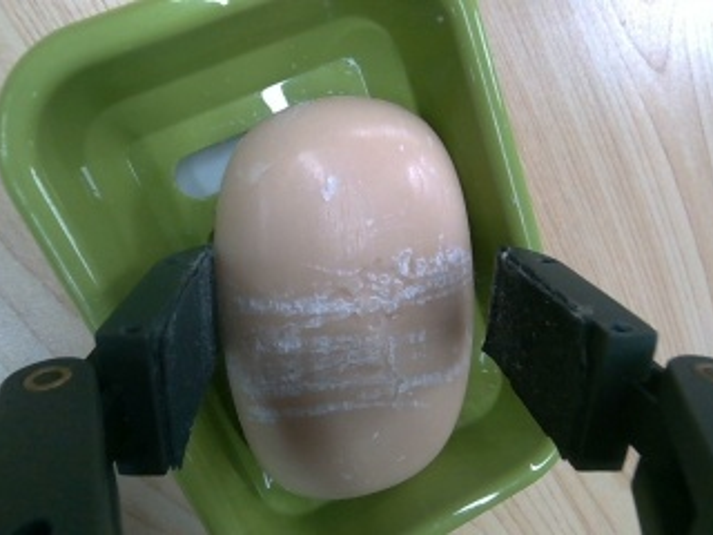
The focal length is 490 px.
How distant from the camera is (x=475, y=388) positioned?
0.131 metres

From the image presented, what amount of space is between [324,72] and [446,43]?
2.9cm

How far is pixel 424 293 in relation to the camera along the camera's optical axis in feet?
0.268

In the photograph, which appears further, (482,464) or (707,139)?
(707,139)

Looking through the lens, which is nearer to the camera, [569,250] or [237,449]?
[237,449]

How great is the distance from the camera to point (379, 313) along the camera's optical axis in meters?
0.080

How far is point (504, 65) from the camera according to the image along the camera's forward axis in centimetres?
14.1

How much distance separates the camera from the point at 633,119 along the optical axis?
15.8 cm

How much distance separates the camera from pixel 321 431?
0.273 feet

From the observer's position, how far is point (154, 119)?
10.2 centimetres

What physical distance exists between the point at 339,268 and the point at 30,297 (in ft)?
0.272

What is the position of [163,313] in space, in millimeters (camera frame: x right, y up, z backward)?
(-27, -6, -66)

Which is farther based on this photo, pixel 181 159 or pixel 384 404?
pixel 181 159

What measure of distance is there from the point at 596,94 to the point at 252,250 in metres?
0.127

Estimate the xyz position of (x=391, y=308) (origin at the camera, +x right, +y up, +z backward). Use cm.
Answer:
(0.6, -0.7, -8.0)

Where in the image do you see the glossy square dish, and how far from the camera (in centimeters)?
(56,143), 8.3 centimeters

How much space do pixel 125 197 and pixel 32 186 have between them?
0.98 inches

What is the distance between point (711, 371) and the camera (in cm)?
6.8
